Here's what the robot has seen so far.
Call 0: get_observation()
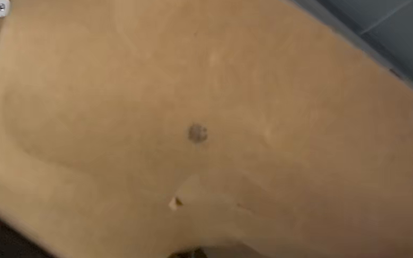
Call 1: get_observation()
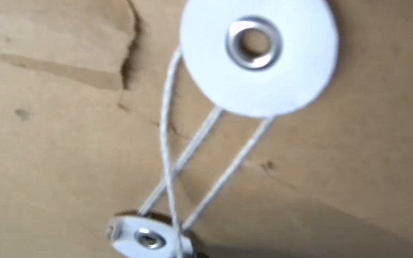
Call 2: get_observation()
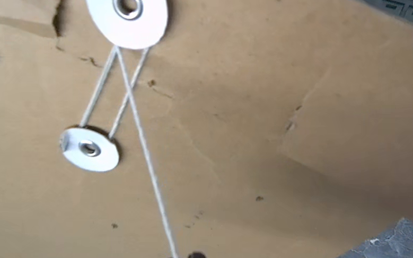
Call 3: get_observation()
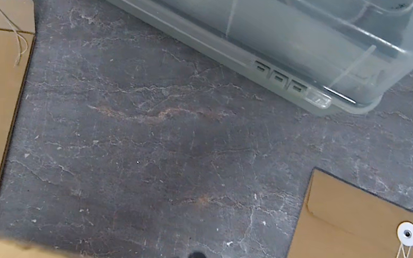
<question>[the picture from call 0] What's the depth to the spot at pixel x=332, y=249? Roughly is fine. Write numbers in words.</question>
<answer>Four inches.</answer>
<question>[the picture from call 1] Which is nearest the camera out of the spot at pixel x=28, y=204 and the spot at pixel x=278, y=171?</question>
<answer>The spot at pixel x=278, y=171.</answer>
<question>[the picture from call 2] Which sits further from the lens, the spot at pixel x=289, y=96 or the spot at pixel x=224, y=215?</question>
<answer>The spot at pixel x=224, y=215.</answer>
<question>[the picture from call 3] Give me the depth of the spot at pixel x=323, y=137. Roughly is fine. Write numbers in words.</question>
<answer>Nineteen inches.</answer>
